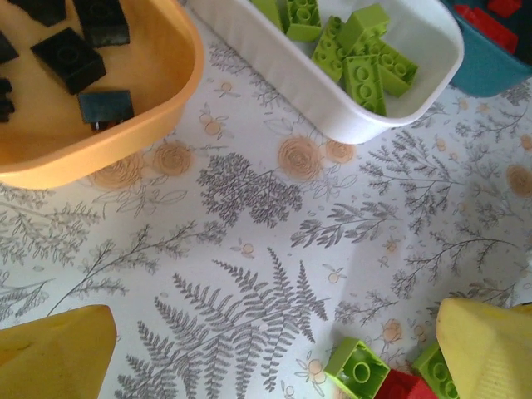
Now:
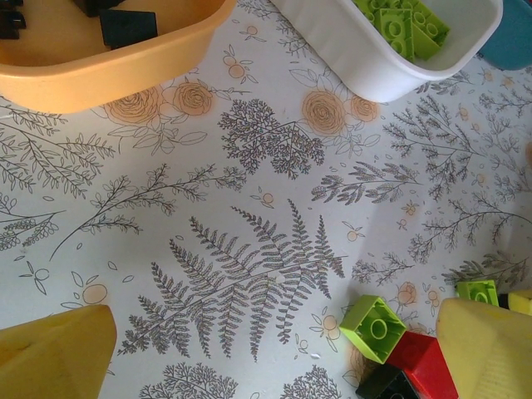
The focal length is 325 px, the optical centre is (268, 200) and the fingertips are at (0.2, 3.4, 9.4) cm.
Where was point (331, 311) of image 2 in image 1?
[315, 355]
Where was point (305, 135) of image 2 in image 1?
[282, 183]
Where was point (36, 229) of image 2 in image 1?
[27, 299]
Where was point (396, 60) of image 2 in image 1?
[359, 112]
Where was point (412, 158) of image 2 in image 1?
[390, 194]
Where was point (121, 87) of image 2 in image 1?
[102, 161]
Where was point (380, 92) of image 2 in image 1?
[351, 136]
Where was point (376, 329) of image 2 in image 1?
[359, 373]
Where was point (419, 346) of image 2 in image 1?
[404, 385]
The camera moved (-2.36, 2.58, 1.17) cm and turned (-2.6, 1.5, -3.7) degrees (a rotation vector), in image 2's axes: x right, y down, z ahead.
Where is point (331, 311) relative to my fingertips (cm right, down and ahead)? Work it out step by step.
Same point in image 1: (315, 355)
Lens distortion: small
With the camera's turn undone = (315, 355) rotated by (2.6, -1.5, 3.7) degrees = (296, 339)
Disparity in x = 296 - 331 = -35 px
Pixels from centre = 296 - 268 = 28 px
Depth = (focal length * move right - pixels from centre * move ahead) / disparity = (325 * (-2.36) - 28 * 1.17) / (-35) = (-767 - 32.76) / (-35) = -799.76 / (-35) = 22.9 cm
Right of the camera = (x - centre x) * depth / focal length = (331 - 268) * 22.9 / 325 = 4.4 cm
Down from the camera = (y - centre y) * depth / focal length = (311 - 200) * 22.9 / 325 = 7.8 cm
From the fingertips = (right, down, depth) - fingertips = (4.4, 7.8, 22.9) - (0.2, 3.4, 9.4) = (4.2, 4.4, 13.5) cm
Between the fingers? no
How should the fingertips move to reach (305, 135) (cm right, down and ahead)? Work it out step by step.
Same point in image 1: (282, 183)
Lens distortion: small
With the camera's turn undone = (282, 183) rotated by (2.6, -1.5, 3.7) degrees = (275, 169)
Disparity in y = 169 - 135 = 34 px
Pixels from centre = 169 - 200 = -31 px
Depth = (focal length * move down - pixels from centre * move ahead) / disparity = (325 * 2.58 - (-31) * 1.17) / 34 = (838.5 - (-36.27)) / 34 = 874.77 / 34 = 25.7 cm
Right of the camera = (x - centre x) * depth / focal length = (305 - 268) * 25.7 / 325 = 2.9 cm
Down from the camera = (y - centre y) * depth / focal length = (135 - 200) * 25.7 / 325 = -5.1 cm
From the fingertips = (right, down, depth) - fingertips = (2.9, -5.1, 25.7) - (0.2, 3.4, 9.4) = (2.7, -8.5, 16.3) cm
Between the fingers? no
